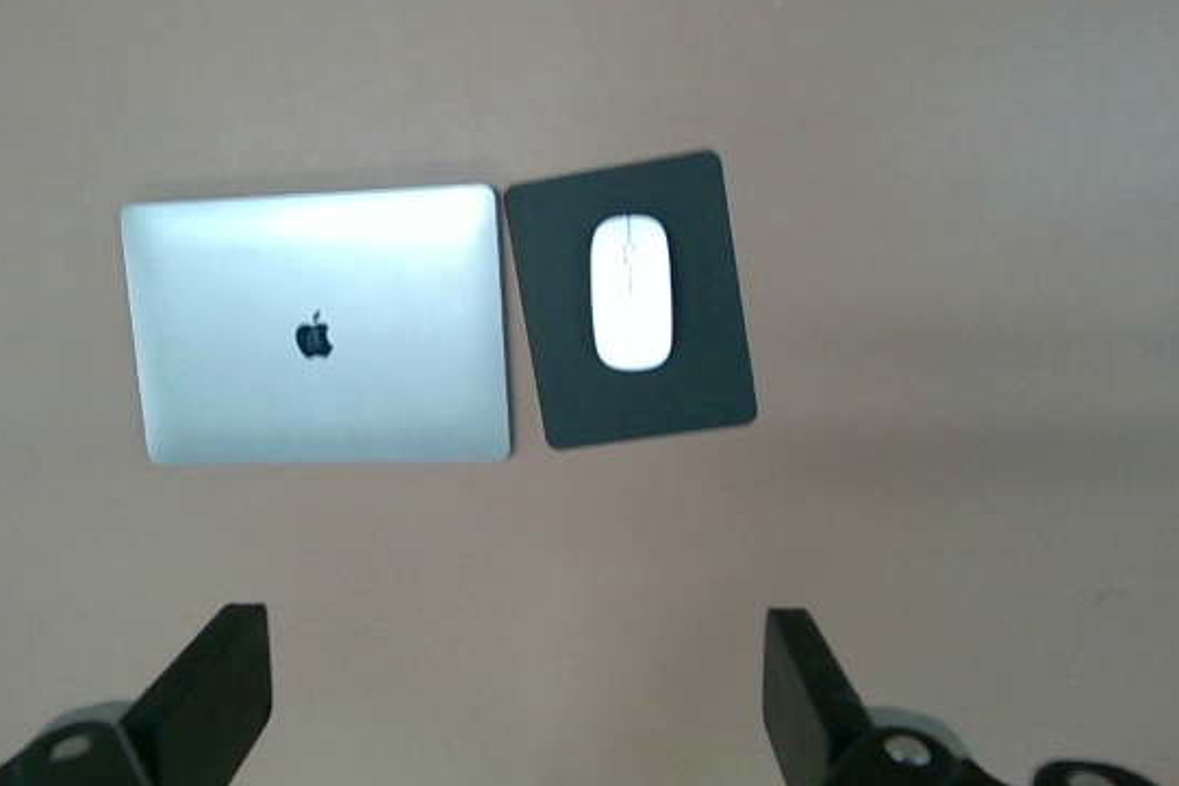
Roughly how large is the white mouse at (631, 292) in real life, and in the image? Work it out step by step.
Real span ≈ 11.4 cm
Endpoints: (631, 216), (631, 370)
Span in pixels = 370 − 216 = 154 px
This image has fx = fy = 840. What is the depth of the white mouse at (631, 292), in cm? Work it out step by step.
Depth = focal length × real span / span in pixels = 840 × 11.4 / 154 = 62.2 cm
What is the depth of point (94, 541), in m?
0.71
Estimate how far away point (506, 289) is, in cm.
64.7
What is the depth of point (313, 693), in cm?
71.2
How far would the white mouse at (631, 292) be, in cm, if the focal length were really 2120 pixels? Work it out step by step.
Depth = focal length × real span / span in pixels = 2120 × 11.4 / 154 = 156.9 cm
